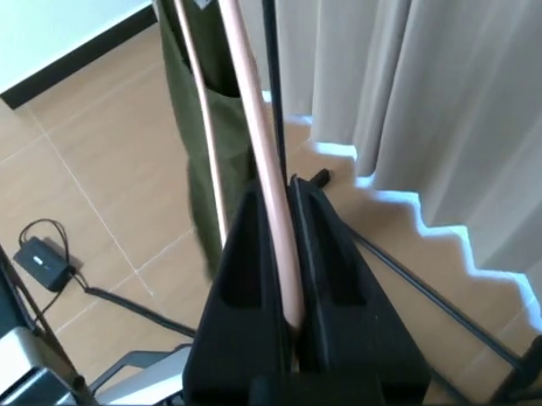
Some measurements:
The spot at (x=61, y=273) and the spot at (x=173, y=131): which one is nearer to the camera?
The spot at (x=61, y=273)

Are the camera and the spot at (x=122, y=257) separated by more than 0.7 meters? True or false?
True

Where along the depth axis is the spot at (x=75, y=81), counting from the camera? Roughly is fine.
Approximately 1.7 meters

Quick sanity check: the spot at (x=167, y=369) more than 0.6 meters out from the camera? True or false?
True

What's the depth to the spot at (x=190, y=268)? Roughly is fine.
Approximately 1.2 meters

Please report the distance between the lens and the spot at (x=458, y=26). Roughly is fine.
Approximately 0.7 meters

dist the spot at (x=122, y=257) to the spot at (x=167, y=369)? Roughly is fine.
Approximately 0.6 meters

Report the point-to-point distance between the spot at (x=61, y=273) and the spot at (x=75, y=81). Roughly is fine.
Approximately 0.9 meters

